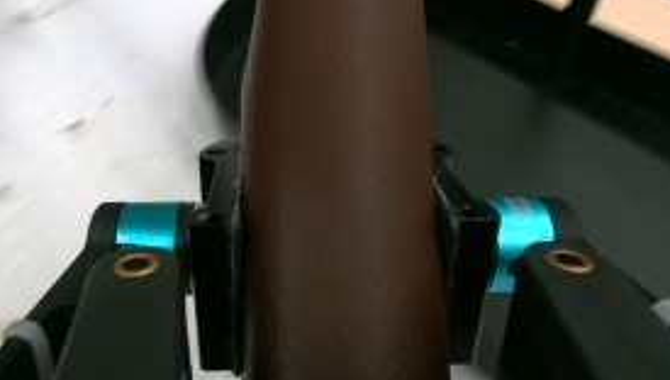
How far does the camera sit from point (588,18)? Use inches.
9.6 inches
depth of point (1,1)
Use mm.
347 millimeters
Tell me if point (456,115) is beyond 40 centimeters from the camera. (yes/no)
no
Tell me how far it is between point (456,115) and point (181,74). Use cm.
15.0 centimeters
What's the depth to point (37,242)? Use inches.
9.0 inches
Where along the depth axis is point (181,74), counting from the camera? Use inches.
11.5 inches
